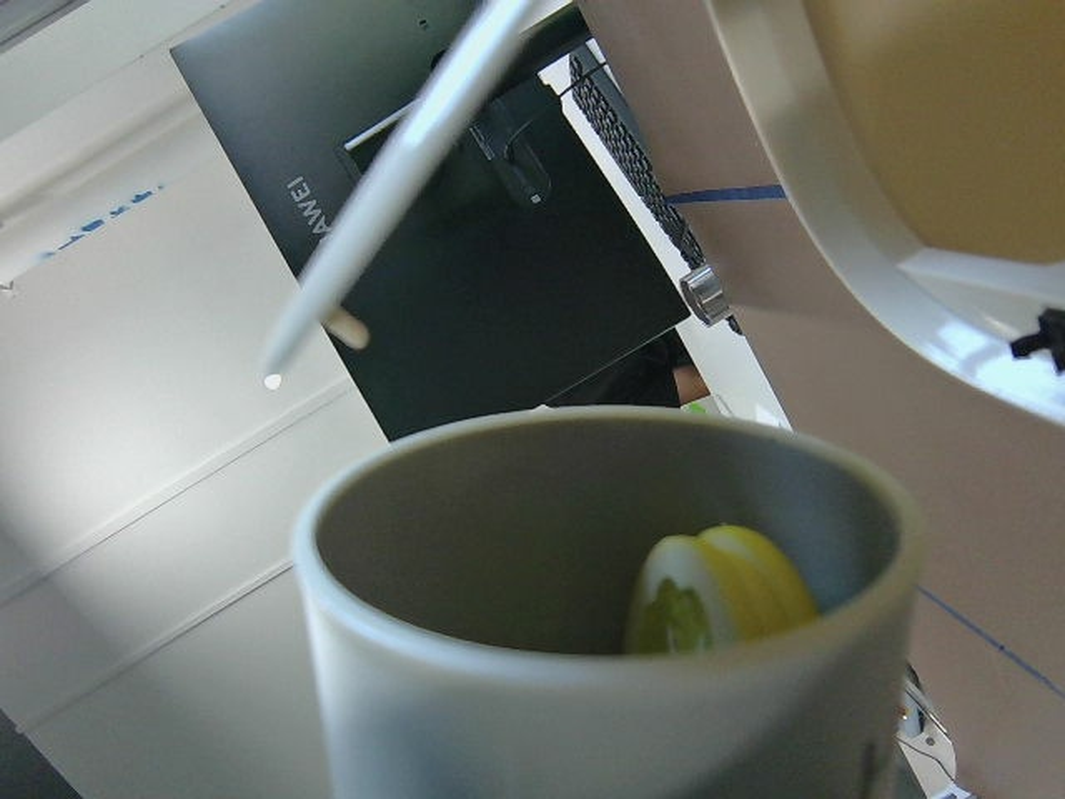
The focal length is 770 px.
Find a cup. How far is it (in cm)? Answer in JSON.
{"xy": [498, 698], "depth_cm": 7.8}
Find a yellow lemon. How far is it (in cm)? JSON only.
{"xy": [723, 586], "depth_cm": 11.5}
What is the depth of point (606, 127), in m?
1.084
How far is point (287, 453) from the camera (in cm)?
267.6
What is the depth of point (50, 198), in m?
2.112
